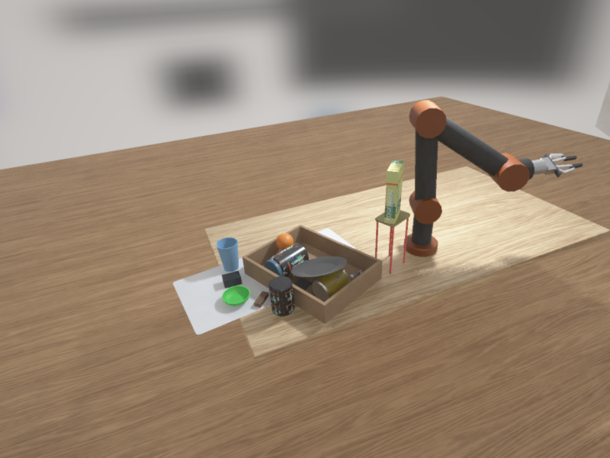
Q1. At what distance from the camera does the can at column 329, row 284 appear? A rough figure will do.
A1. Approx. 4 feet

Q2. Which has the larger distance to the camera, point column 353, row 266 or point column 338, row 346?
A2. Point column 338, row 346

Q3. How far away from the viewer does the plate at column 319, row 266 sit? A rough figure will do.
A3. Approx. 4 feet

